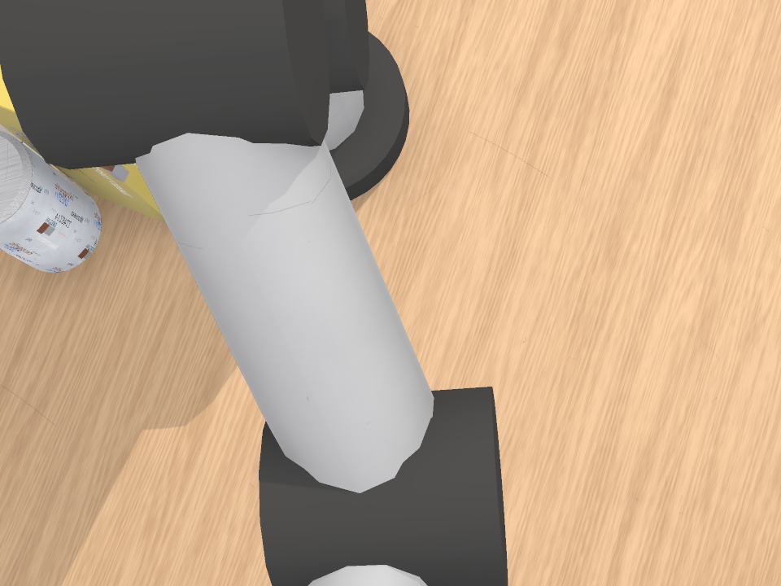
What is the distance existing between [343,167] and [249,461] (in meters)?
0.211

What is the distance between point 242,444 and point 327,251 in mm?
315

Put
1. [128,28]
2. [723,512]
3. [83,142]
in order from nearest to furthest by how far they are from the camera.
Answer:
[128,28], [83,142], [723,512]

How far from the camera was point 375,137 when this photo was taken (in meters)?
0.747

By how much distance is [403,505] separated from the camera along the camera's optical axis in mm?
502

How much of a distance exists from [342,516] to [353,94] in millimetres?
317

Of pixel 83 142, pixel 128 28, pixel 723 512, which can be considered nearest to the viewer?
pixel 128 28

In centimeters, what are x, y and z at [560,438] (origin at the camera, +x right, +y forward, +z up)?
(11.2, 72.2, -9.6)

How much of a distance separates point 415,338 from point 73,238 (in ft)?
0.806

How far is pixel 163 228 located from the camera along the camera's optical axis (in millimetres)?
790

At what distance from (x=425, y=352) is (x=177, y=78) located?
0.369 m

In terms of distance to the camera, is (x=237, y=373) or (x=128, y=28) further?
(x=237, y=373)

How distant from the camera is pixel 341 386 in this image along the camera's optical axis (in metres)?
0.484

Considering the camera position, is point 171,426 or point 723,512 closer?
point 723,512

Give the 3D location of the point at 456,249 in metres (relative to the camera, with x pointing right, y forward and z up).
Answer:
(0.046, 0.759, 0.030)

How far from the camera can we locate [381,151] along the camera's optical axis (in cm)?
74.5

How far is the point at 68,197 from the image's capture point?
737 mm

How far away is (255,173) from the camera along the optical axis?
1.455ft

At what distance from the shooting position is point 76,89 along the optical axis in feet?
1.372

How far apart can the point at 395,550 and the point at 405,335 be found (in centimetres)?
10.0

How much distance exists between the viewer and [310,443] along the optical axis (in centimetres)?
49.8

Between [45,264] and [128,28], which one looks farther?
[45,264]

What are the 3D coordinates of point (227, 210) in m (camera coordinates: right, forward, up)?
(-0.067, 0.447, 0.034)
